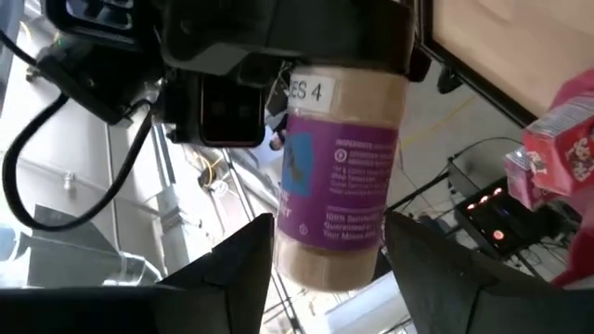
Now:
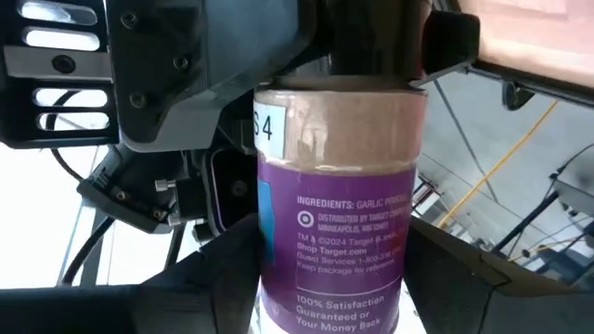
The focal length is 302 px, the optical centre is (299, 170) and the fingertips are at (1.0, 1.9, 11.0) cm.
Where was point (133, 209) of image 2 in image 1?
[98, 98]
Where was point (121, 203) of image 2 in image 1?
[87, 89]
